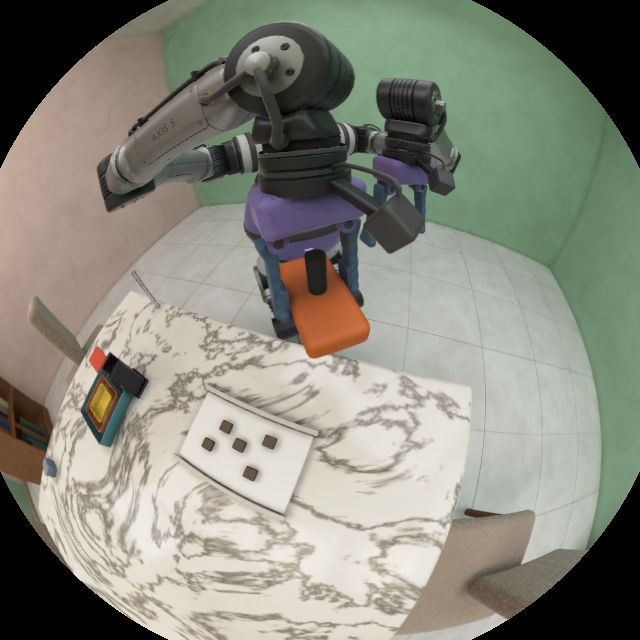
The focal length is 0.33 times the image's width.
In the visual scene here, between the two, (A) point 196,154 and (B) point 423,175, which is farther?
(A) point 196,154

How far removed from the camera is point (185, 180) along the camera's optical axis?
36.3cm

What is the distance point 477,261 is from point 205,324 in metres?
2.462

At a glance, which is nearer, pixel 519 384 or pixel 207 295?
pixel 519 384

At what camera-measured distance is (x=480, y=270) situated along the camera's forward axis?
1710mm

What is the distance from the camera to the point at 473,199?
1802 millimetres

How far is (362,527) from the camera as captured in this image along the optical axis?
23.2cm

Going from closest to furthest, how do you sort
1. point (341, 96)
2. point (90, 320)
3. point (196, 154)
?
1. point (341, 96)
2. point (196, 154)
3. point (90, 320)

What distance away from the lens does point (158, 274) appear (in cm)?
196.3

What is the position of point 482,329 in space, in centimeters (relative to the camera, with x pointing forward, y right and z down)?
(129.7, 123.7, 7.2)

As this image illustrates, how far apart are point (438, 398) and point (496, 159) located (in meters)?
2.742

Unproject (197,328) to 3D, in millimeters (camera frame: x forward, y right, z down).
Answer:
(507, -328, 23)

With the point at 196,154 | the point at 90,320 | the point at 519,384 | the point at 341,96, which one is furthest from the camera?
the point at 90,320

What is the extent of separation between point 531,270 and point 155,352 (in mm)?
3524

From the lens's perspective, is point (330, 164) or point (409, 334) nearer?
point (330, 164)

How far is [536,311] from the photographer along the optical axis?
1.355m

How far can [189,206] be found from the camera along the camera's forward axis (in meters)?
2.935

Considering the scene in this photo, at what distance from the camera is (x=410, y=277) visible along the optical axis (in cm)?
165.4

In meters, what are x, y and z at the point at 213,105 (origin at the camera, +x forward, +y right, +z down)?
(0.077, -0.071, -0.144)

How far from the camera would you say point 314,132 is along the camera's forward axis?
3.46 inches

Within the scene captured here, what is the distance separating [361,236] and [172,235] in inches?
137.23

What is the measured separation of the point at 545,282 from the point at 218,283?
382.0cm

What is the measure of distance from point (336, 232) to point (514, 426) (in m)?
1.545
